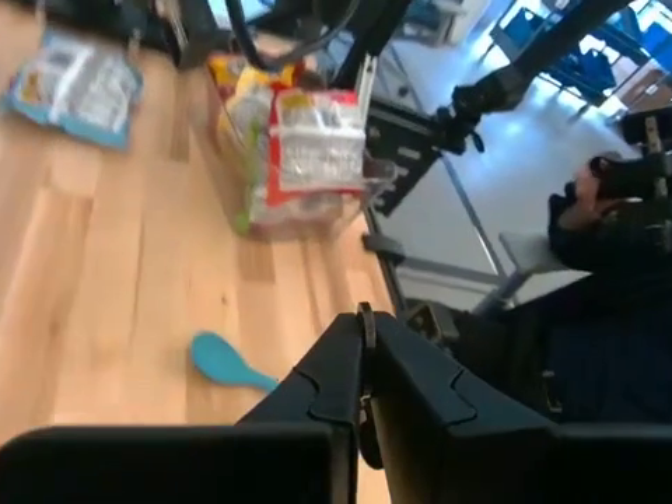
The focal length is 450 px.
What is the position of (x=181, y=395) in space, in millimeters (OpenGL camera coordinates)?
(-119, -111, -345)

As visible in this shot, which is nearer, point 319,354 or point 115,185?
point 319,354

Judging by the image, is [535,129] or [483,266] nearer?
[483,266]

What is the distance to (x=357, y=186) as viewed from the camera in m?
0.48

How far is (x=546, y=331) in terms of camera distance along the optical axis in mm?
885

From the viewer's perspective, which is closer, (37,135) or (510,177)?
(37,135)

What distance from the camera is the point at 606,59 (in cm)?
406.4

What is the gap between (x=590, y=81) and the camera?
164.21 inches

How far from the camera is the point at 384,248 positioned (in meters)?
0.57

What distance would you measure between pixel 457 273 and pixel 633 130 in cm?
161.9

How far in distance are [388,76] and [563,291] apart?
249.3cm

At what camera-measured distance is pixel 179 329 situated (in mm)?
378

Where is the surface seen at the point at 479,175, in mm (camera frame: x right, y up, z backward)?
(919, 489, -2929)

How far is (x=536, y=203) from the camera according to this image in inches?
121.46

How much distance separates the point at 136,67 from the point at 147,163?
179 mm

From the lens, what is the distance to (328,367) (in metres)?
0.07

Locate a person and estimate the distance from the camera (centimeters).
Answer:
(660, 280), 72.5 centimeters

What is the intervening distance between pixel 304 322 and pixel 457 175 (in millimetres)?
2541
